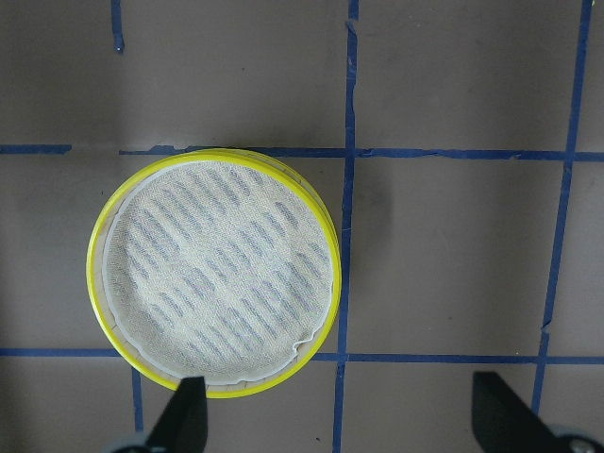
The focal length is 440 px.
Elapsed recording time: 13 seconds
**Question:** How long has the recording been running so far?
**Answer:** The recording has been running for 13 seconds.

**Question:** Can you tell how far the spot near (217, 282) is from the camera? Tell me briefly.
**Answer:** Looks like 0.409 m.

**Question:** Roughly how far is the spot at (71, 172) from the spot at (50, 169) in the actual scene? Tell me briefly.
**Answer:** Looks like 0.023 m.

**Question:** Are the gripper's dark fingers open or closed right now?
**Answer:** Open

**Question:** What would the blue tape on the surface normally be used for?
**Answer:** Tape like that is normally used for marking lines or masking off areas.

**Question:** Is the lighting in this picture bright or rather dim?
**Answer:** Rather dim

